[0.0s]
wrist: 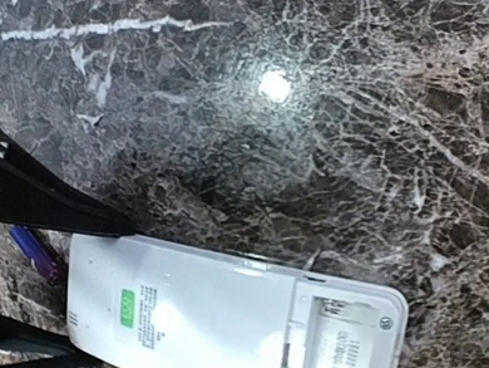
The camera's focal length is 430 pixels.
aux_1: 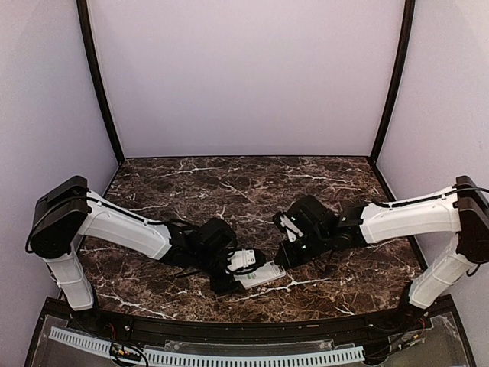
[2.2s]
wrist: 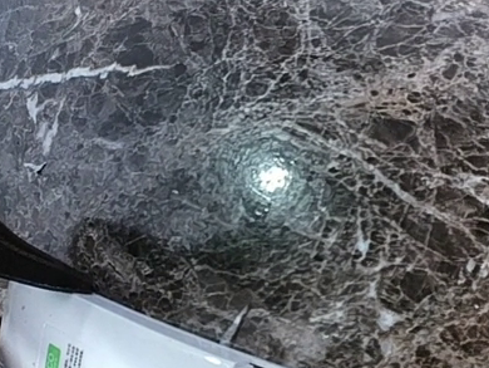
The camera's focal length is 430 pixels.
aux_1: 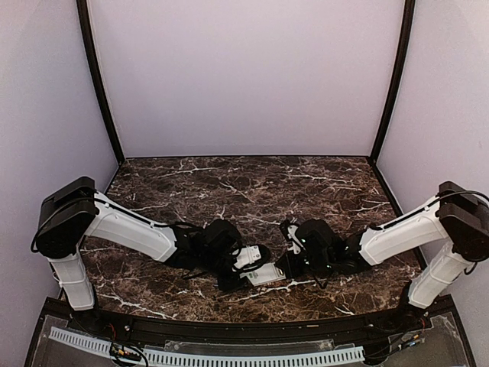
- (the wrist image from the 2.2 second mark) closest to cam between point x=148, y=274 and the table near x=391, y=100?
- The table near x=391, y=100.
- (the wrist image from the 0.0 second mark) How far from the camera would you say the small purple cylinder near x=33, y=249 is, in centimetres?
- About 20.0 cm.
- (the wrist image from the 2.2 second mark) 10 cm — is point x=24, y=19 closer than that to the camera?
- No.
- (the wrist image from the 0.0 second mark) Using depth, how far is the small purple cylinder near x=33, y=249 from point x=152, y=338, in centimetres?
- About 9.1 cm.
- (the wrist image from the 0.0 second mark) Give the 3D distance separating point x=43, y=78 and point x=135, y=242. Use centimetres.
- About 12.3 cm.
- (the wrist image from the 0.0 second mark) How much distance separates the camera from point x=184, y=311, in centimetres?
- About 14.7 cm.
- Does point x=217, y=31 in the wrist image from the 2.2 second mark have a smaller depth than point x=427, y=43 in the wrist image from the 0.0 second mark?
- No.
